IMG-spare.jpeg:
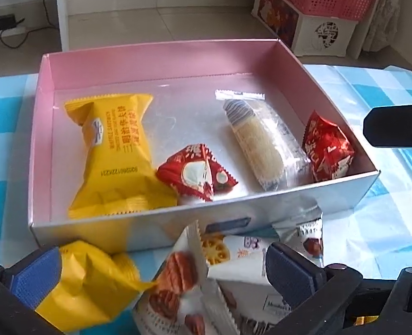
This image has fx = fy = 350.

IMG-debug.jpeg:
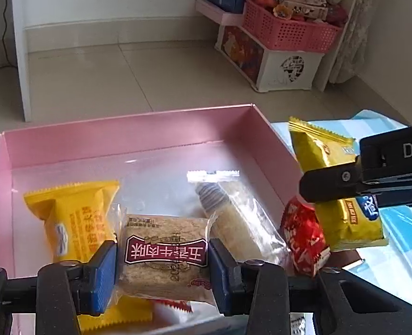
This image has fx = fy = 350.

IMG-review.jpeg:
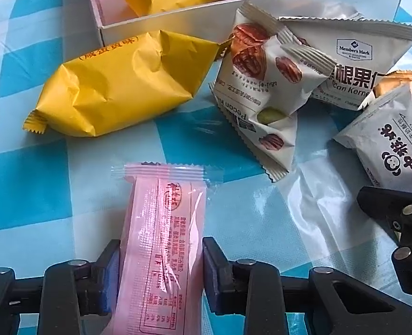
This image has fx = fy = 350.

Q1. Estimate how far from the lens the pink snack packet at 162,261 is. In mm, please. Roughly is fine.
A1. about 129 mm

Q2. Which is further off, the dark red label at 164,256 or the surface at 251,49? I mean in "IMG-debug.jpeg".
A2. the surface at 251,49

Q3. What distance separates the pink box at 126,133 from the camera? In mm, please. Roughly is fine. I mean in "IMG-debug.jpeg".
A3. about 321 mm

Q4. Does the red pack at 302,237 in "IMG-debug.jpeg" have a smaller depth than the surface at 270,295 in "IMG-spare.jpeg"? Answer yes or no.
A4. no

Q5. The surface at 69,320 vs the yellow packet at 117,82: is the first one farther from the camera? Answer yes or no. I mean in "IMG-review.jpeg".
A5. no

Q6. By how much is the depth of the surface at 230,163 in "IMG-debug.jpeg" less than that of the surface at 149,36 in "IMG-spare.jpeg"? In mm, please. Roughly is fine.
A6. 702 mm

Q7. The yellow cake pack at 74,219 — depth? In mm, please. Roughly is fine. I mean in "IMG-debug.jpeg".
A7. about 218 mm

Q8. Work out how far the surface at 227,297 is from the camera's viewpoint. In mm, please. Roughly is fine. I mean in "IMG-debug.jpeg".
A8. about 99 mm

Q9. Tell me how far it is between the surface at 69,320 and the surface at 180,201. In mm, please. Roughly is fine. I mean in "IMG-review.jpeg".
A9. about 82 mm

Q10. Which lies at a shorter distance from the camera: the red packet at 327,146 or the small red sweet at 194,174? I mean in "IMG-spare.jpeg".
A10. the small red sweet

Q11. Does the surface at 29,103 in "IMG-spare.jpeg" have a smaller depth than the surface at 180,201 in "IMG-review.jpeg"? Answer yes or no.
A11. no

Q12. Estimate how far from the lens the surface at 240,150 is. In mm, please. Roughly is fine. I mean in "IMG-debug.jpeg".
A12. about 370 mm

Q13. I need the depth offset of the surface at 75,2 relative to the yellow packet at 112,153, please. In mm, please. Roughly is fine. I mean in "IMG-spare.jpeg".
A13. about 840 mm

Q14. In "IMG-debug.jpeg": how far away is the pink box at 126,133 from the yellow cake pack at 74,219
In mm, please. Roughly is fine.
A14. about 123 mm

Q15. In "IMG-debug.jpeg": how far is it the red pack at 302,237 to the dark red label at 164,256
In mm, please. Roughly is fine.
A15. about 157 mm

